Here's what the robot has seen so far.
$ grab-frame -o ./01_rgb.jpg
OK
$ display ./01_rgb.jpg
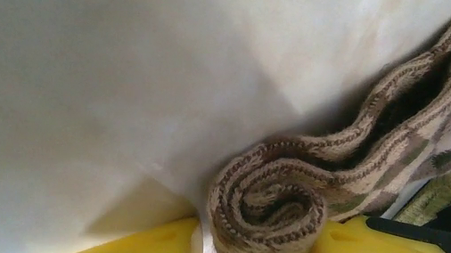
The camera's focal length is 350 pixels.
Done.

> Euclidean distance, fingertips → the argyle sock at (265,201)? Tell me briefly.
My estimate: 1.7 cm.
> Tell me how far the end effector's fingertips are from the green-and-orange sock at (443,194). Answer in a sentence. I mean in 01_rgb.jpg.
Distance is 16.8 cm.
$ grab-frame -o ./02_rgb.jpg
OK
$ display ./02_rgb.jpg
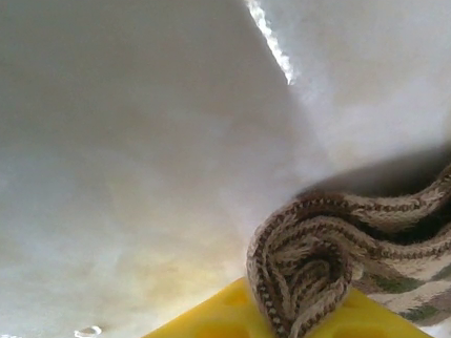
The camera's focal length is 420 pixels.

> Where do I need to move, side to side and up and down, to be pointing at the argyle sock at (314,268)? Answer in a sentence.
0.5 cm right and 1.3 cm up should do it.
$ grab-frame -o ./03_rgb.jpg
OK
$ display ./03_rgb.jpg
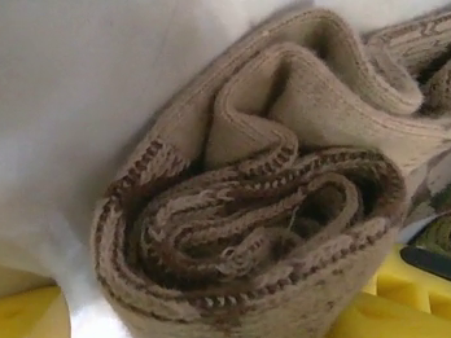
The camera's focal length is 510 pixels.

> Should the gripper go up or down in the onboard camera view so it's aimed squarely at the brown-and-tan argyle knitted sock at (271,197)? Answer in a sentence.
Move up in the image.
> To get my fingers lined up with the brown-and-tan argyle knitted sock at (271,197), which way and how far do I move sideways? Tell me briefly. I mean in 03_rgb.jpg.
Estimate: 1.2 cm right.
